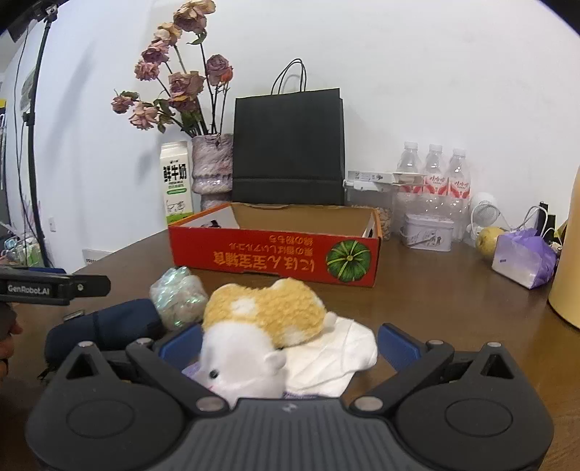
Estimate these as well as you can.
Camera-to-white face mask located at 337,359 range?
=> Its depth is about 19.5 centimetres.
Need depth of the shiny iridescent pouch located at 178,297 from the camera.
=> Somewhere near 24.5 centimetres.
From this vantage point, how far off is the dark blue fabric roll located at 105,326?
=> Depth: 21.3 centimetres.
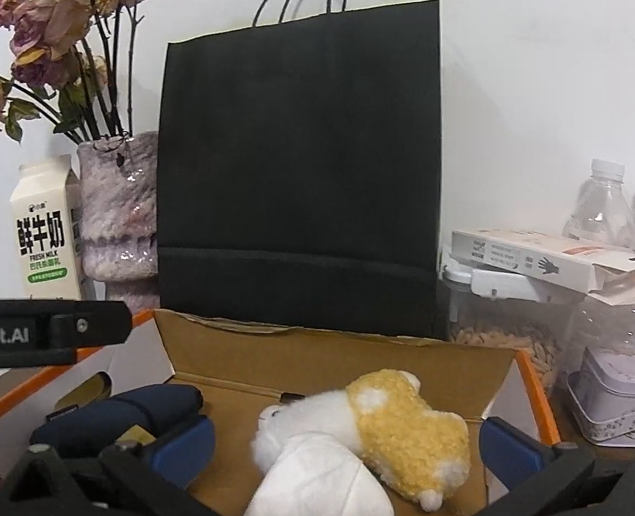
Camera-to-surface at 329,125 range?
=> Its depth is about 29.2 centimetres.
Need depth of the surface at 28,233 from the camera.
=> Somewhere near 35.8 centimetres.
From this vantage point, how far off is the tin located at 631,399?
=> Depth: 22.6 centimetres.
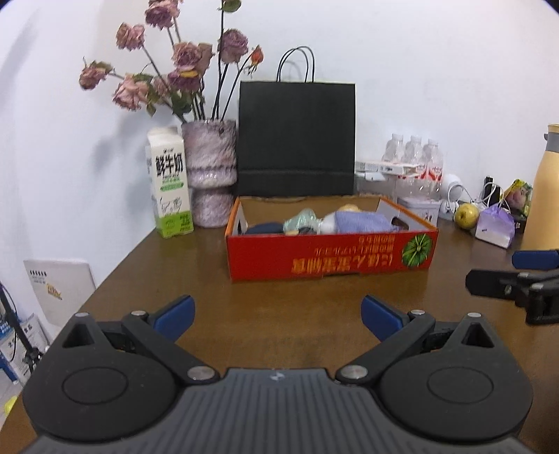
Camera-to-white wall located at 419,70 range?
=> Its depth is about 56.2 centimetres.
Need depth of the surface at 272,360 from the camera.
=> Somewhere near 22.7 centimetres.
From this vantage point, how far off is the bench located at 280,293?
=> Depth: 33.7 centimetres.
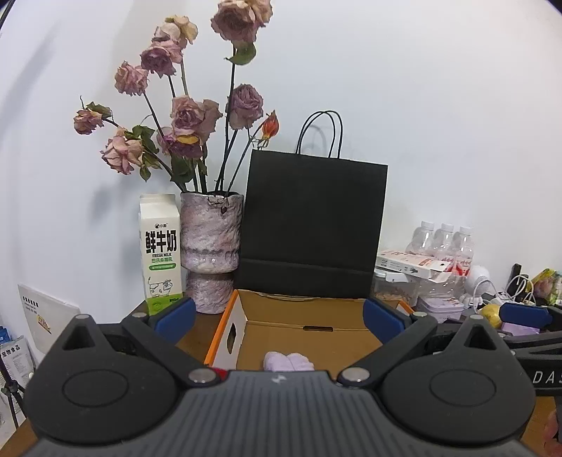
Camera-to-milk carton located at 160,253 range?
=> Its depth is about 43.2 centimetres.
Need depth of the folded lilac cloth located at 288,361 from the camera.
=> Somewhere near 30.4 centimetres.
From this vantage point, how far off is the surface at 232,280?
=> Depth: 50.9 centimetres.
